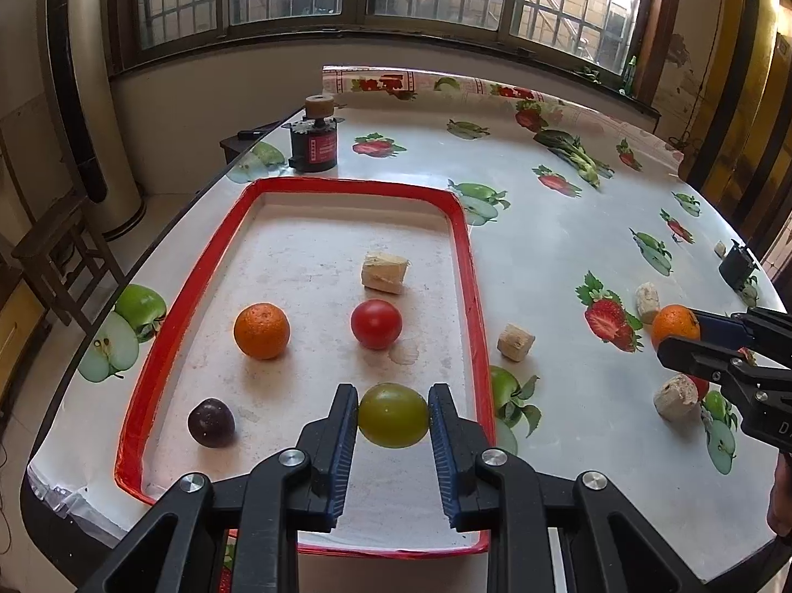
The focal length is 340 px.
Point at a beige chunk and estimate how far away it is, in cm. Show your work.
Position in the image: (384, 271)
Edges: (362, 267), (404, 277)
Apparent span = √((404 − 362)² + (277 − 267)²) = 43 px
Real span ≈ 3.0 cm
Distance from the camera = focal length × real span / apparent span = 340 × 3.0 / 43 = 23.7 cm
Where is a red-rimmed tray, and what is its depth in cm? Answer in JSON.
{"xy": [463, 254], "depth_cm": 26.4}
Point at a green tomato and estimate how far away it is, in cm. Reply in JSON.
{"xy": [393, 413], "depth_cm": 11.6}
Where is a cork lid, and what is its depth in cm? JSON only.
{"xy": [319, 108], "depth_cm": 32.2}
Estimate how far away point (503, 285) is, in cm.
27.4
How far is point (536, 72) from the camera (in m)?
1.008
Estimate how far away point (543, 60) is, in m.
1.013
